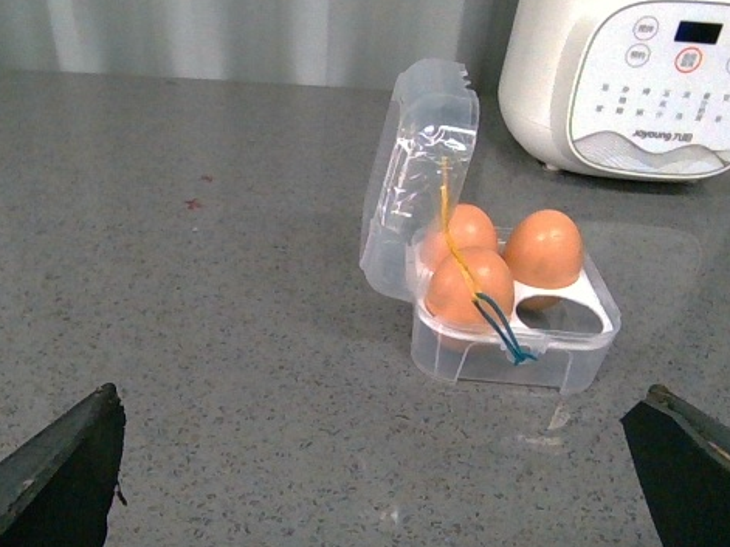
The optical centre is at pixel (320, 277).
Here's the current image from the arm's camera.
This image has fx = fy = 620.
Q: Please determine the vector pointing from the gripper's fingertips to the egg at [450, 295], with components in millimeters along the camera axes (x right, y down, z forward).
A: (53, -13, 194)
